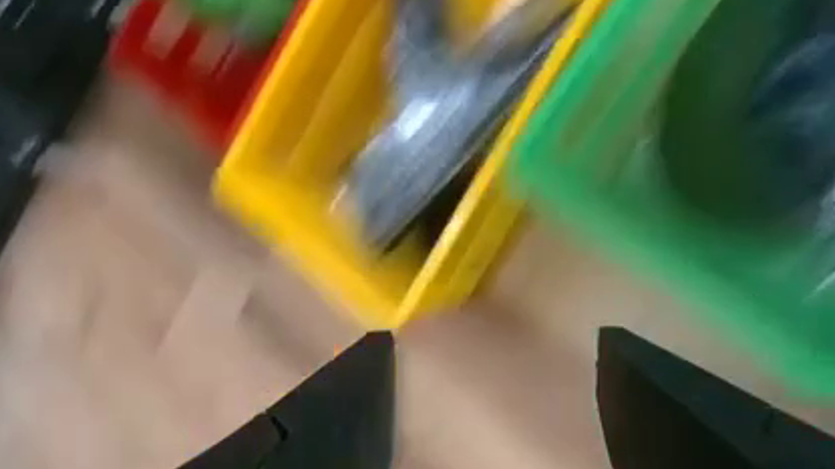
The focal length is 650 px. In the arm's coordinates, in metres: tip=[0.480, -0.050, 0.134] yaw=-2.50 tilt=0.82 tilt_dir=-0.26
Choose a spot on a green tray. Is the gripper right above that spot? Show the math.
Green tray: pixel (829, 337)
Going straight down, the gripper lands at: (698, 382)
Error right in the picture ≈ 0.042 m
Error up in the picture ≈ 0.008 m
Picture right, in the arm's axes = (cos(yaw), sin(yaw)) = (cos(-2.50), sin(-2.50)) = (-0.801, -0.598)
Picture up, in the arm's axes = (-sin(yaw), cos(yaw)) = (0.598, -0.801)
Move = error right * picture right + error up * picture up = 0.042 * (-0.801, -0.598) + 0.008 * (0.598, -0.801) = (-0.029, -0.032) m
Target = tip + move = (0.480, -0.050) + (-0.029, -0.032) = (0.451, -0.082) m
Distance to move = sqrt((-0.029)^2 + (-0.032)^2) = 0.043 m
Lined up (within 0.02 m)? 0.043 >= 0.02, so no
